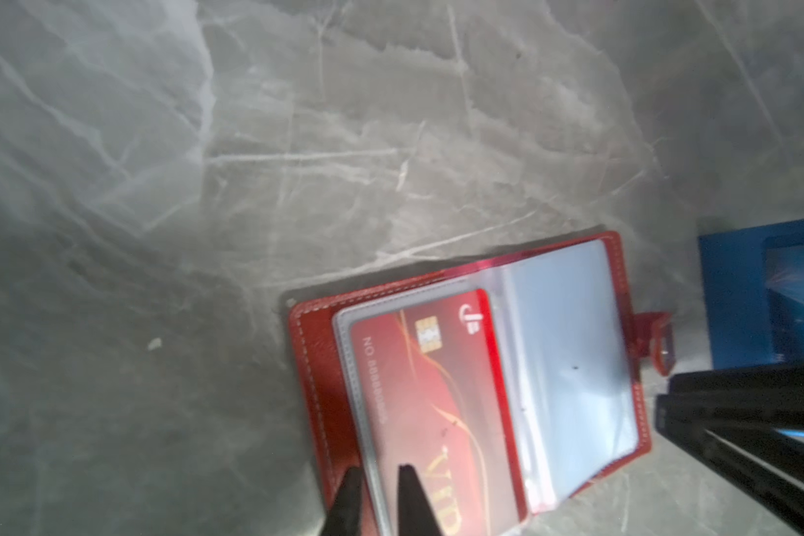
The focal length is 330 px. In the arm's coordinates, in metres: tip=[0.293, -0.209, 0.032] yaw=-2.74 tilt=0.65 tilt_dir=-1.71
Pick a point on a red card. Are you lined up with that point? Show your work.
Red card: at (430, 407)
Where the gripper would land if lowered straight down: (364, 464)
Offset right in the image ≈ 0.024 m
Offset up in the image ≈ 0.015 m
Image right, in the arm's axes = (cos(yaw), sin(yaw)) = (cos(-2.74), sin(-2.74)) = (-0.920, -0.391)
Image up, in the arm's axes = (-sin(yaw), cos(yaw)) = (0.391, -0.920)
Move = offset right · image right + offset up · image up = 0.024 · (-0.920, -0.391) + 0.015 · (0.391, -0.920) = (-0.016, -0.023) m
Goal = tip + move = (0.293, -0.209) + (-0.016, -0.023) = (0.277, -0.232) m
Length of the move = √((-0.016)² + (-0.023)²) = 0.028 m
Lined up (within 0.02 m)? 0.028 ≥ 0.02, so no
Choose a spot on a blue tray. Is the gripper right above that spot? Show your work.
Blue tray: at (731, 305)
Where the gripper would land if lowered straight down: (364, 464)
Offset right in the image ≈ 0.214 m
Offset up in the image ≈ 0.051 m
Image right, in the arm's axes = (cos(yaw), sin(yaw)) = (cos(-2.74), sin(-2.74)) = (-0.920, -0.391)
Image up, in the arm's axes = (-sin(yaw), cos(yaw)) = (0.391, -0.920)
Move = offset right · image right + offset up · image up = 0.214 · (-0.920, -0.391) + 0.051 · (0.391, -0.920) = (-0.177, -0.131) m
Goal = tip + move = (0.293, -0.209) + (-0.177, -0.131) = (0.116, -0.340) m
Length of the move = √((-0.177)² + (-0.131)²) = 0.220 m
Lined up (within 0.02 m)? 0.220 ≥ 0.02, so no
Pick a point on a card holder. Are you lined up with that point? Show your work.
Card holder: at (318, 367)
Where the gripper would land if lowered straight down: (364, 464)
Offset right in the image ≈ -0.014 m
Offset up in the image ≈ 0.030 m
Image right, in the arm's axes = (cos(yaw), sin(yaw)) = (cos(-2.74), sin(-2.74)) = (-0.920, -0.391)
Image up, in the arm's axes = (-sin(yaw), cos(yaw)) = (0.391, -0.920)
Move = offset right · image right + offset up · image up = -0.014 · (-0.920, -0.391) + 0.030 · (0.391, -0.920) = (0.025, -0.022) m
Goal = tip + move = (0.293, -0.209) + (0.025, -0.022) = (0.318, -0.231) m
Length of the move = √(0.025² + (-0.022)²) = 0.033 m
Lined up (within 0.02 m)? 0.033 ≥ 0.02, so no
